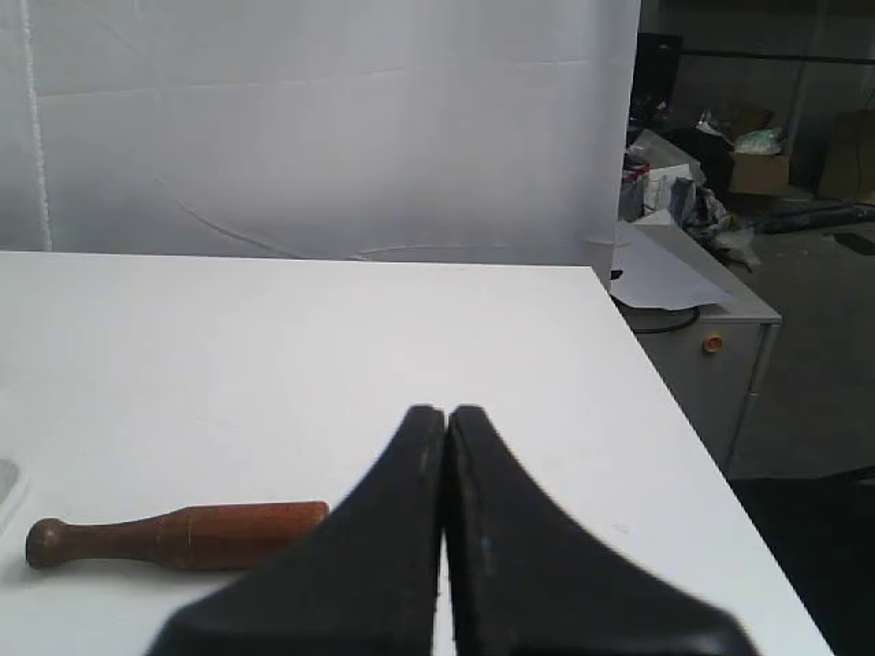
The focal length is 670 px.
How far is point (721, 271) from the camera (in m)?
1.142
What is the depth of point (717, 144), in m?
2.857
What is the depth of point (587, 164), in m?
0.780
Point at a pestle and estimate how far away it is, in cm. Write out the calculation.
Location: (179, 535)
Edge pixels: (176, 511), (179, 568)
Size in the image = sqrt((179 - 176)^2 + (568 - 511)^2) = 57 px
True size ≈ 2.8 cm
Distance = focal length * true size / size in the image = 670 * 2.8 / 57 = 32.9 cm
